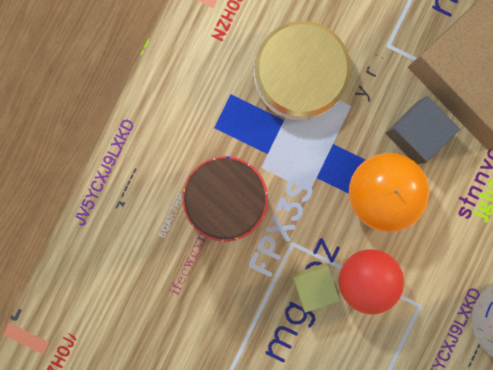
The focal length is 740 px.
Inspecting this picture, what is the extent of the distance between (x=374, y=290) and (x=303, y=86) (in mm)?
185

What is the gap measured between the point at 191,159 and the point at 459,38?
10.17 inches

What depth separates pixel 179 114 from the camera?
685 mm

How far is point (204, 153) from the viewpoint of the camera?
68.4 cm

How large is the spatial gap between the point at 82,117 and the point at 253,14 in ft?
3.335

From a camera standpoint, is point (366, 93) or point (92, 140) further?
point (92, 140)

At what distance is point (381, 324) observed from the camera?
68.0cm

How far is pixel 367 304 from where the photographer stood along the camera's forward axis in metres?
0.630

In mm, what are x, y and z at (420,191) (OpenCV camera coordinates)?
(147, 6, 626)

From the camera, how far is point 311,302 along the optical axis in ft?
2.128

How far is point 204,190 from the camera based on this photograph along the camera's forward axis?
573mm

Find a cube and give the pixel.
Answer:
[422,131]

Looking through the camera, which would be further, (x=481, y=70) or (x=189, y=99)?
(x=189, y=99)

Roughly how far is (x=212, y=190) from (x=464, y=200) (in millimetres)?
252

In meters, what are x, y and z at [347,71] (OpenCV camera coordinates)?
(0.089, -0.100, 0.652)

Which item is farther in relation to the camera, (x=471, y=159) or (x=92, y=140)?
(x=92, y=140)

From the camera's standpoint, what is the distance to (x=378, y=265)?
0.630 m

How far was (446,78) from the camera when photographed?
63.5 centimetres

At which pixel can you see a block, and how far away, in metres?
(315, 287), 0.649 metres
